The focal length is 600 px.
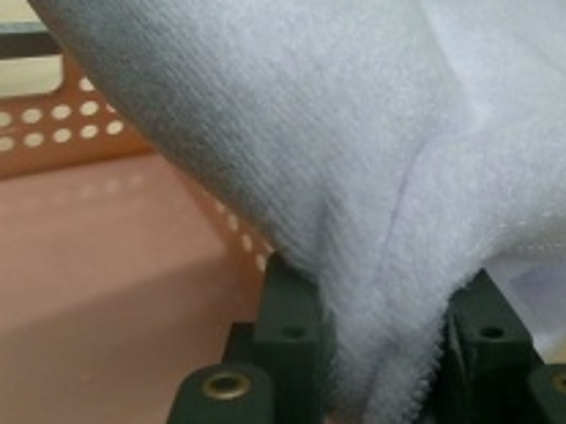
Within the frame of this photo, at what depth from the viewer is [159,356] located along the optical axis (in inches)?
11.11

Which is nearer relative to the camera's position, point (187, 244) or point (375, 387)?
point (375, 387)

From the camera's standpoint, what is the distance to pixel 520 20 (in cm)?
13.9

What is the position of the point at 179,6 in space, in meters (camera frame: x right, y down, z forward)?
(-0.015, -0.029, 0.088)

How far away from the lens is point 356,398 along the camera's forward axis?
89 millimetres

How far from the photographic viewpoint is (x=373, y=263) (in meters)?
0.09

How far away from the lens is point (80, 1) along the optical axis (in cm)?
9.6

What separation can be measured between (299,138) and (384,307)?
28 millimetres

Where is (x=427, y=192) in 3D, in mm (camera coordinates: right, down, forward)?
(21, -3, 87)

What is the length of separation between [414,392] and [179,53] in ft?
0.20

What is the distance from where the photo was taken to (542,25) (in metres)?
0.14

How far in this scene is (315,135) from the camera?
8.8cm

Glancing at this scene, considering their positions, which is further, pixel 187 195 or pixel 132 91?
pixel 187 195

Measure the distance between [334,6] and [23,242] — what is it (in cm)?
26.1

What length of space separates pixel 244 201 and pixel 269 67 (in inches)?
0.79

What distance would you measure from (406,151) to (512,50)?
4.3 centimetres

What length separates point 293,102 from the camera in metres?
0.09

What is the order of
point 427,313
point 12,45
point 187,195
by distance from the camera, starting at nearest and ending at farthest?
point 427,313 < point 12,45 < point 187,195

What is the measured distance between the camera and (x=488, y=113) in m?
0.10

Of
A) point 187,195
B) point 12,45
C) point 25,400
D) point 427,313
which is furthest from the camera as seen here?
point 187,195

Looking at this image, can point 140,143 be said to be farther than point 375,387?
Yes

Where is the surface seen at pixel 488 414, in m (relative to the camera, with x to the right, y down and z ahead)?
(0.027, 0.027, 0.075)
